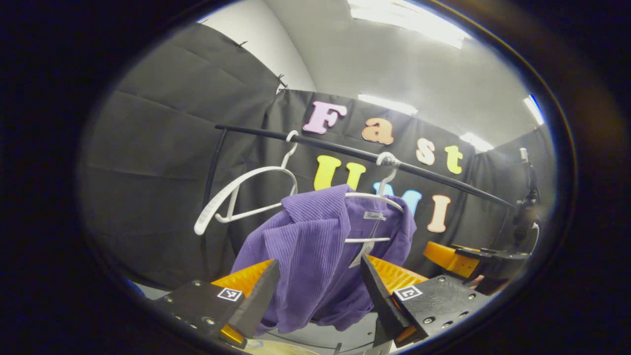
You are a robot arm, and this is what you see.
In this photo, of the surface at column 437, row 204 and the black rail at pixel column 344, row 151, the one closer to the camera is the black rail at pixel column 344, row 151.
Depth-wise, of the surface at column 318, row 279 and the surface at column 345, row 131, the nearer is the surface at column 318, row 279.
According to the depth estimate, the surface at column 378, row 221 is 310 mm from the camera.
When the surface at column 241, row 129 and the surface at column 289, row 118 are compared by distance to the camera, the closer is the surface at column 241, row 129.
